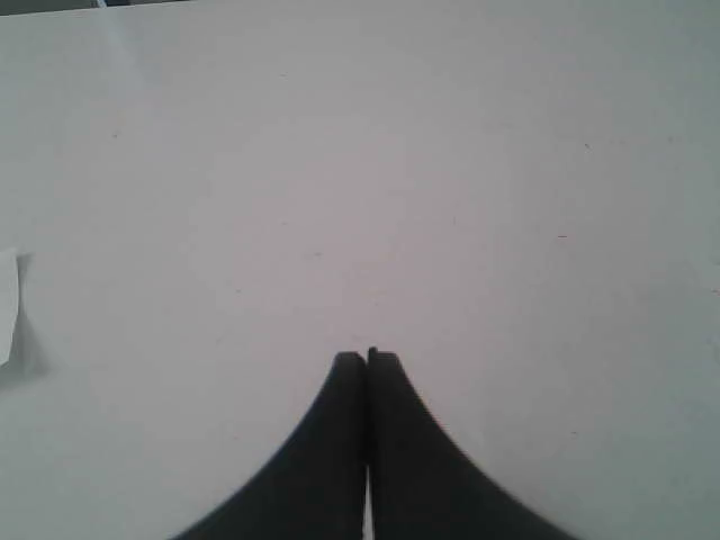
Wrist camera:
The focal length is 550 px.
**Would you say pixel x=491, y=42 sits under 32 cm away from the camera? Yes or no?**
no

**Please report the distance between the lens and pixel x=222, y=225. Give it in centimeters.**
39.0 cm

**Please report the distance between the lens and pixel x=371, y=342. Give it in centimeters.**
30.2 cm

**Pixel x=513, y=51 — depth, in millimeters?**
560 mm

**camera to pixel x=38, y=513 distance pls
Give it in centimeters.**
24.8 cm

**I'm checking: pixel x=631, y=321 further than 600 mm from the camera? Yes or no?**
no

